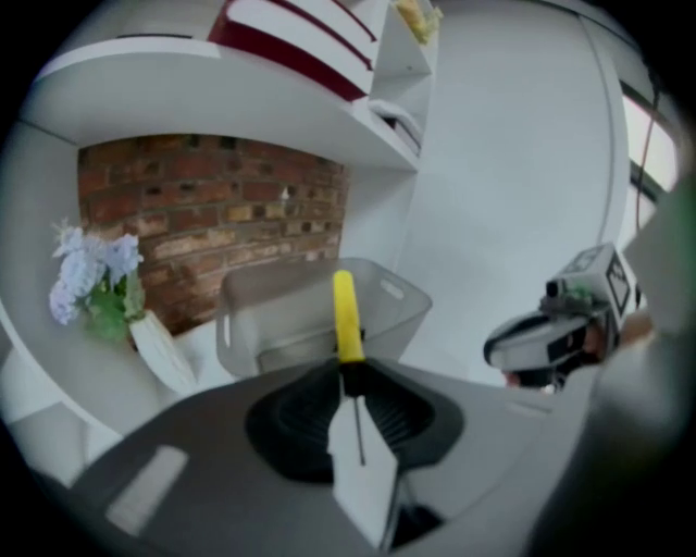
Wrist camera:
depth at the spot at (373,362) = 97 millimeters.
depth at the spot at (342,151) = 342 millimeters.
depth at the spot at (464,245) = 375 millimeters.
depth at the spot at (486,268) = 354 millimeters.
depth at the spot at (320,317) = 484 millimeters.
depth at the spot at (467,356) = 432 millimeters.
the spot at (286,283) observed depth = 389 millimeters.
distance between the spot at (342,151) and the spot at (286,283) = 354 millimeters.
